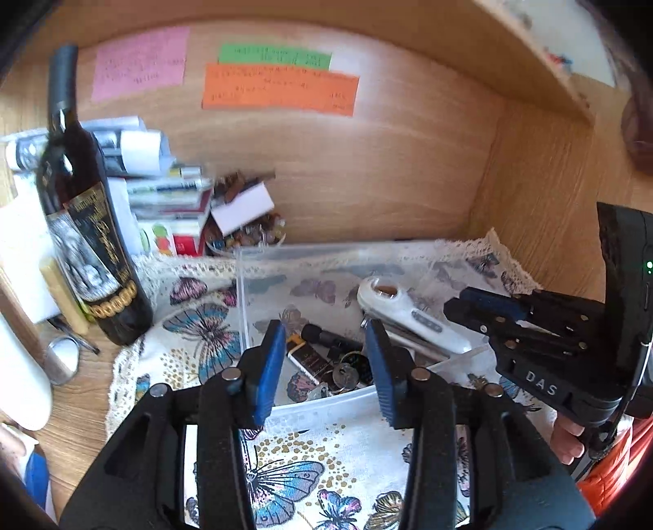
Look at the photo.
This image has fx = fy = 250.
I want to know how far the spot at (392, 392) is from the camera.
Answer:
around 73 mm
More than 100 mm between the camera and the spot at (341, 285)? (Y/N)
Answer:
Y
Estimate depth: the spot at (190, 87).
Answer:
around 222 mm
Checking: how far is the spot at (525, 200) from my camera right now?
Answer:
around 342 mm
